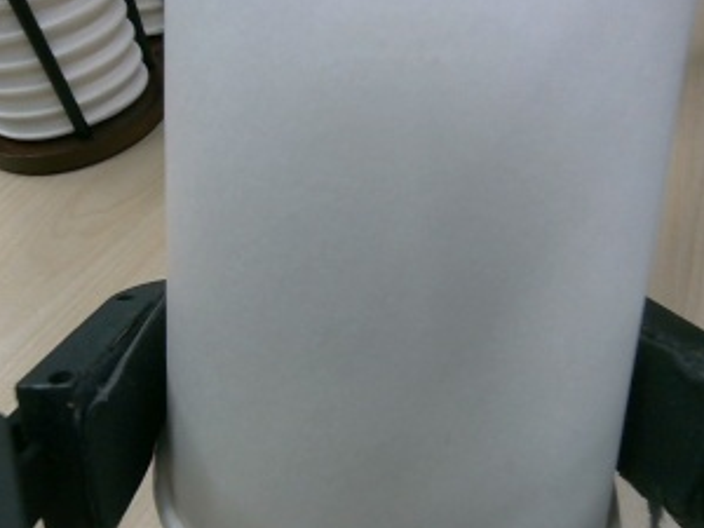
lens-to-point (362, 508) distance: 0.062m.
spatial distance point (362, 508) to point (240, 332): 0.026m.
depth at point (34, 339): 0.181m.
farther of point (693, 139) and point (630, 442): Point (693, 139).
which nearer point (240, 332) vs point (10, 193): Point (240, 332).
viewer distance to point (123, 97): 0.247m.
